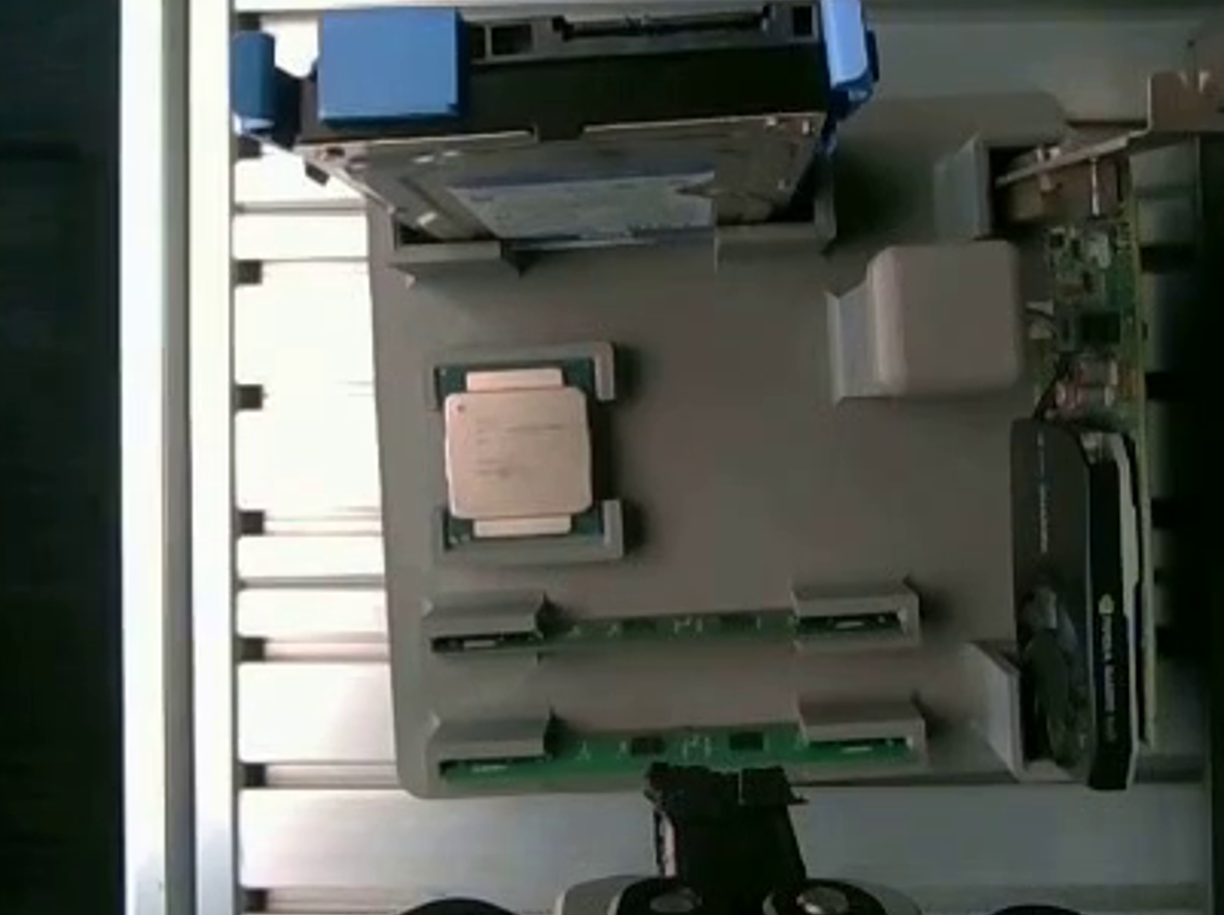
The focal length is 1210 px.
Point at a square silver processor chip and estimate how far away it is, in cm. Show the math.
Location: (520, 440)
Endpoints: (446, 465), (589, 457)
Size in pixels = √((589 − 446)² + (465 − 457)²) = 143 px
Real size ≈ 4.3 cm
Depth = focal length × real size ÷ size in pixels = 1210 × 4.3 ÷ 143 = 36.4 cm
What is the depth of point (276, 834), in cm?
37.9
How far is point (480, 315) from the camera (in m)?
0.374
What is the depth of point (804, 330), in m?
0.371
